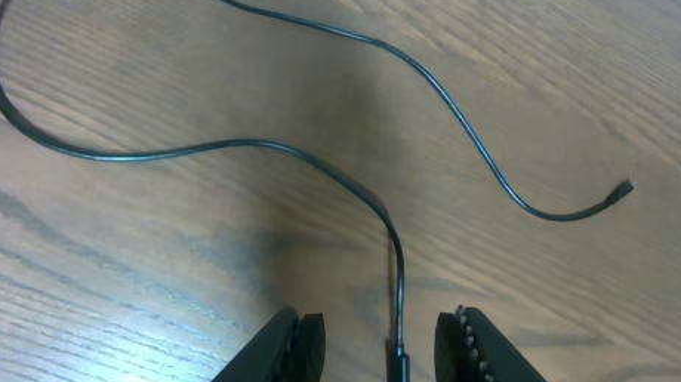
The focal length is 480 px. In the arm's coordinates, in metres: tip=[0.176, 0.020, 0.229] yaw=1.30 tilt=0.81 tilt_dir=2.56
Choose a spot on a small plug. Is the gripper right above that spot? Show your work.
Small plug: pixel (398, 359)
Going straight down, the gripper lands at: (264, 319)
Error right in the image ~ 0.093 m
Error up in the image ~ -0.025 m
Image right, in the arm's axes = (cos(yaw), sin(yaw)) = (cos(1.30), sin(1.30)) = (0.267, 0.964)
Image up, in the arm's axes = (-sin(yaw), cos(yaw)) = (-0.964, 0.267)
Move = error right * image right + error up * image up = 0.093 * (0.267, 0.964) + (-0.025) * (-0.964, 0.267) = (0.049, 0.083) m
Target = tip + move = (0.176, 0.020) + (0.049, 0.083) = (0.225, 0.103) m
Length of the move = sqrt(0.049**2 + 0.083**2) = 0.096 m
Lined up (within 0.02 m)? 0.096 >= 0.02, so no
